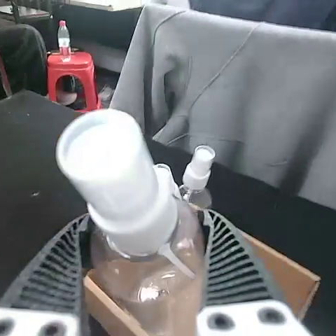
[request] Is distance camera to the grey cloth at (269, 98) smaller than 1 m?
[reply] Yes.
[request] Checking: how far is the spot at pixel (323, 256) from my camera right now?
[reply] Seen from the camera, the spot at pixel (323, 256) lies at a depth of 0.375 m.
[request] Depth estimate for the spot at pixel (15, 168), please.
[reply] From the lens, the spot at pixel (15, 168) is about 0.483 m away.
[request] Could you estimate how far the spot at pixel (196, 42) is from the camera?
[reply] The distance between the camera and the spot at pixel (196, 42) comes out to 0.636 m.
